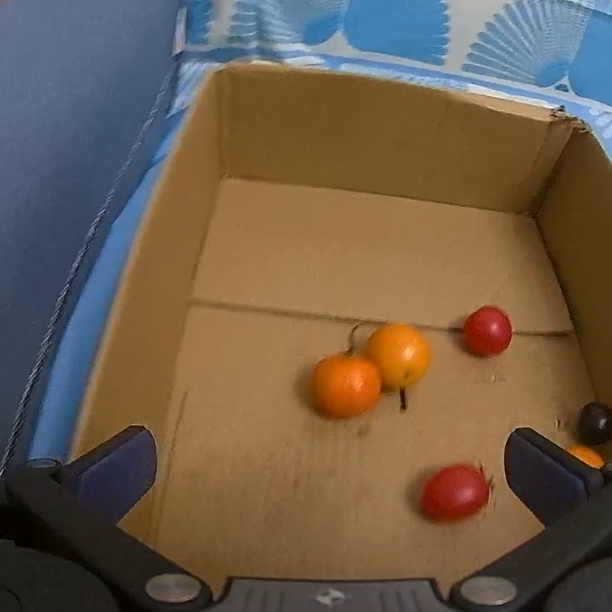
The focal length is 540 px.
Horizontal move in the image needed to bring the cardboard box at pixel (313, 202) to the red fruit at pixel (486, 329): right.
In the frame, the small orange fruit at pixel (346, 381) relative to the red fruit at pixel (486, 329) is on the left.
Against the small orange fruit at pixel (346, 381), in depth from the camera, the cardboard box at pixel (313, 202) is farther.
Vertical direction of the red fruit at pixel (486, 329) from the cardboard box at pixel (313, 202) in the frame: down
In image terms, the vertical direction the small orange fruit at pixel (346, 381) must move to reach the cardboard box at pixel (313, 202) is up.
